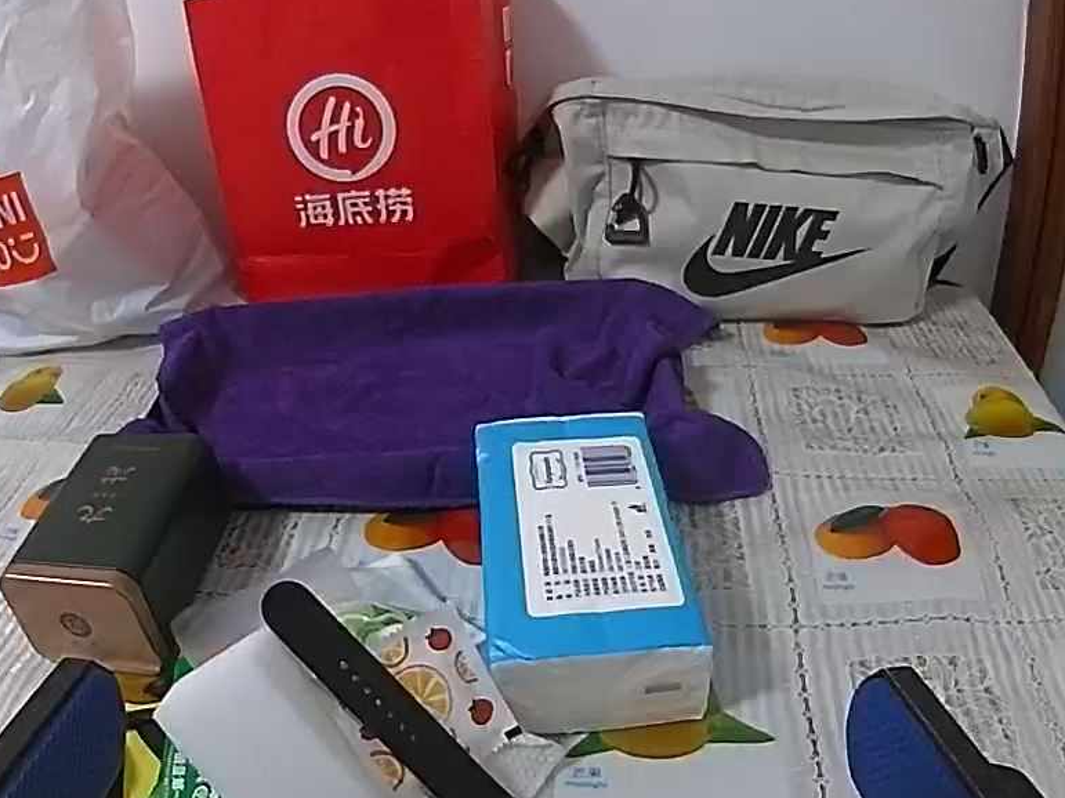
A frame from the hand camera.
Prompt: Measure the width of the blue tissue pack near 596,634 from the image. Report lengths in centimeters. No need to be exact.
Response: Just about 9 centimeters.

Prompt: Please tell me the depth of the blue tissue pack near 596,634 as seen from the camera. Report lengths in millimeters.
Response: Around 326 millimeters.

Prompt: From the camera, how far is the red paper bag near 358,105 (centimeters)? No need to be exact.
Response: Roughly 60 centimeters.

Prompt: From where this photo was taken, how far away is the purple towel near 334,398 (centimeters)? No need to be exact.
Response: Its depth is about 58 centimeters.

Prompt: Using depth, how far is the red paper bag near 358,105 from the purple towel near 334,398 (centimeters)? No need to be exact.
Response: Just about 22 centimeters.

